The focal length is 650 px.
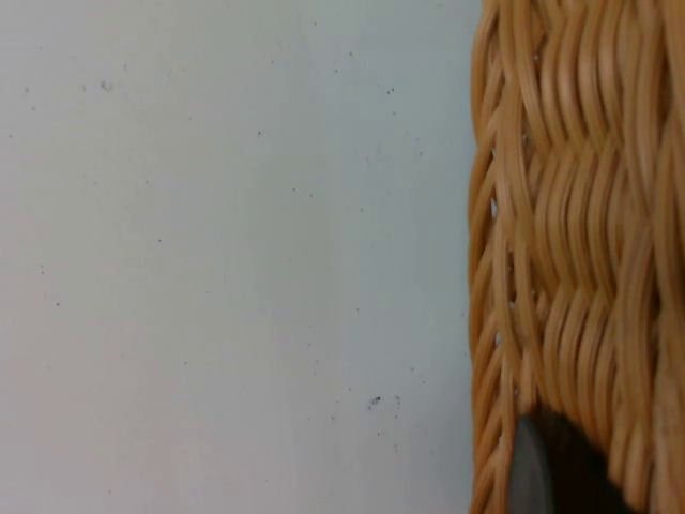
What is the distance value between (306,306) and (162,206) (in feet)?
0.208

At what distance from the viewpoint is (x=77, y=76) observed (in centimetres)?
19.8

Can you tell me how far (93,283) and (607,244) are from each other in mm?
152

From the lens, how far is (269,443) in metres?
0.234

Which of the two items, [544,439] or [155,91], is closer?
[544,439]

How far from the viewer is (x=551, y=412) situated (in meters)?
0.113

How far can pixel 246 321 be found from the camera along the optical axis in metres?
0.229

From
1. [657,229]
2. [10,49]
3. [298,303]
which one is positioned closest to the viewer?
[657,229]

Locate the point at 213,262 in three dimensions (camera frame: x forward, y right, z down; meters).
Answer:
(0.222, -0.045, -0.002)

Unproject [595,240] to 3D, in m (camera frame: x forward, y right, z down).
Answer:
(0.106, 0.040, -0.005)

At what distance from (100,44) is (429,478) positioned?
0.204 metres

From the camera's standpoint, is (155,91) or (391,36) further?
(391,36)

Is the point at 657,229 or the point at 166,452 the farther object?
the point at 166,452

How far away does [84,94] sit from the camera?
19.9 cm

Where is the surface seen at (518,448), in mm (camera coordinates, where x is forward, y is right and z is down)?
(113, 30, 31)

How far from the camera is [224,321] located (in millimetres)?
224

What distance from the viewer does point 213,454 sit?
0.729ft

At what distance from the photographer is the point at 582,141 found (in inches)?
4.38

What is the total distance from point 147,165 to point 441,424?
0.521ft

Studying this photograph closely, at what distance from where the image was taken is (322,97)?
0.245 m

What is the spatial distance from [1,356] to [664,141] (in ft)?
0.576

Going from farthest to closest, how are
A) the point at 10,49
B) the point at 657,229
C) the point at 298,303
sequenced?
the point at 298,303 > the point at 10,49 > the point at 657,229

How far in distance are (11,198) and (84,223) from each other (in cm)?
2.0
